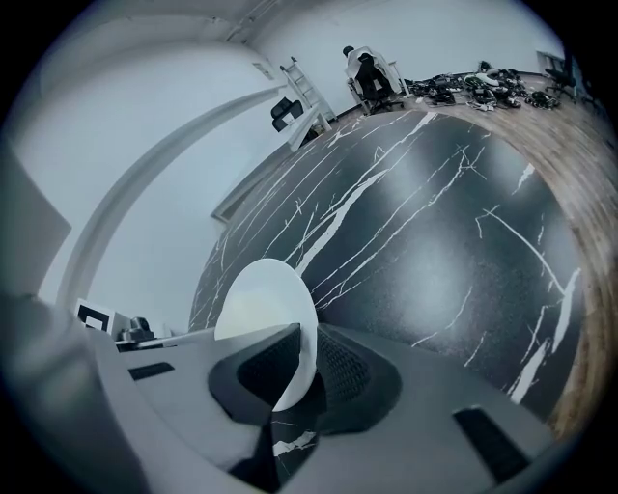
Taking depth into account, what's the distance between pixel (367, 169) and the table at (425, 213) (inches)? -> 4.5 inches
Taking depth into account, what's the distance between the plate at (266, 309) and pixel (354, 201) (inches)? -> 6.4 inches
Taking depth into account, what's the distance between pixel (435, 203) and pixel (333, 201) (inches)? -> 4.9 inches
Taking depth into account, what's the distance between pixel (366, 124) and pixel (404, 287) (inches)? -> 14.4 inches
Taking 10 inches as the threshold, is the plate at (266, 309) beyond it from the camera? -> no
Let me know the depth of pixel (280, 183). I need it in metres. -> 0.376 metres
